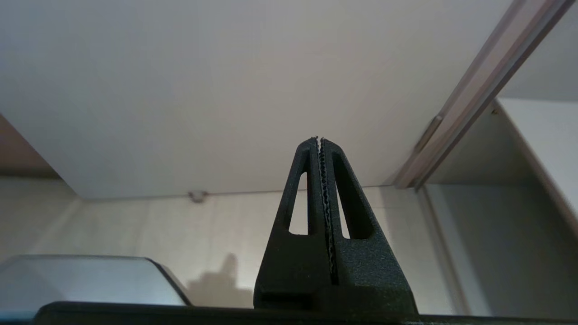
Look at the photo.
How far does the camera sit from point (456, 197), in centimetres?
Around 92.7 centimetres.

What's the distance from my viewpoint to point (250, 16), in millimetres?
It's 456 millimetres away.

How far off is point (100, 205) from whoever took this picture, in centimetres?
About 82.7 centimetres from the camera.

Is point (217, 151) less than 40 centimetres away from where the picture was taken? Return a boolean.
false

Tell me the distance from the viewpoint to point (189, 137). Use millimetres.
About 661 millimetres.

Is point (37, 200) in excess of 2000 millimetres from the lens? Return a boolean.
false

